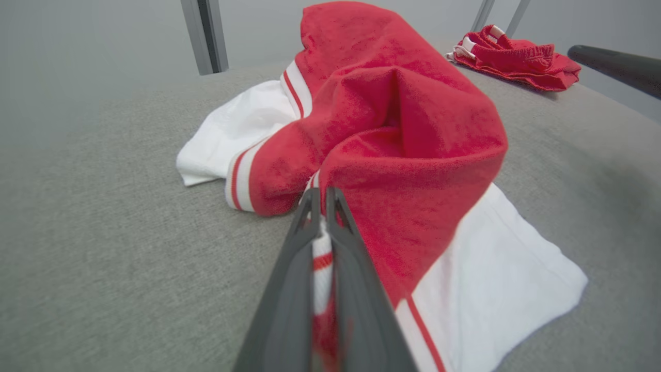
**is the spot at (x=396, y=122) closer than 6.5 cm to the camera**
no

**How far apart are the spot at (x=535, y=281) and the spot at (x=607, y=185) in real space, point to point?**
approx. 14.9 cm

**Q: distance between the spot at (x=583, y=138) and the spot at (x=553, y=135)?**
approx. 3.9 cm

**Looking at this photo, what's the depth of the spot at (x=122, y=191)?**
approx. 15.5 cm

